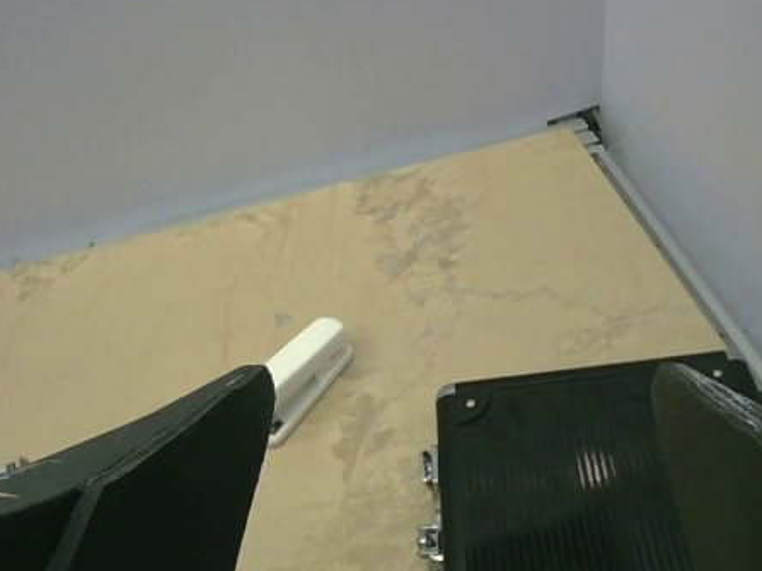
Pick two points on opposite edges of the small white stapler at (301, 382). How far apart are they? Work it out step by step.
True span: about 4.7 cm
Opposite edges: (272, 358), (318, 396)
Span in the image = sqrt((318 - 272)^2 + (396 - 358)^2) = 60 px
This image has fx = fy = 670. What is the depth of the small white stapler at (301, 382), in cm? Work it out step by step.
Depth = focal length * true span / span in the image = 670 * 4.7 / 60 = 52.5 cm
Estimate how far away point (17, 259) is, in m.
0.698
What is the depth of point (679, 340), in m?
0.526
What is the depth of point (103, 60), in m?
0.607
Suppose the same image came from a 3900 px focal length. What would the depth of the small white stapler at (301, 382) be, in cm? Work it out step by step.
Depth = focal length * true span / span in the image = 3900 * 4.7 / 60 = 305.5 cm
